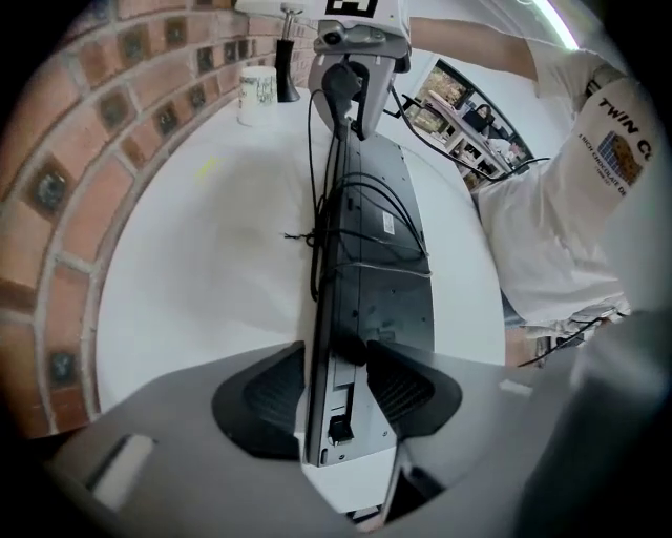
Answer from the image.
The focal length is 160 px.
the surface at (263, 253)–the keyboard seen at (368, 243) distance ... 9.8 cm
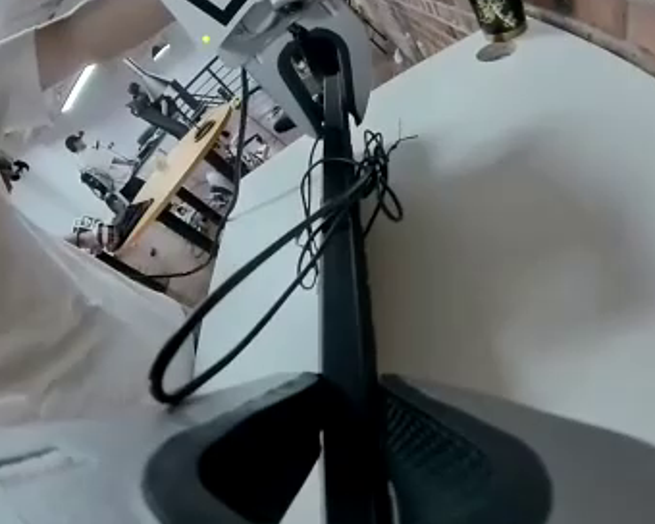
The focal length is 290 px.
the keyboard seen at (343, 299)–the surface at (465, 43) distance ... 47.4 cm
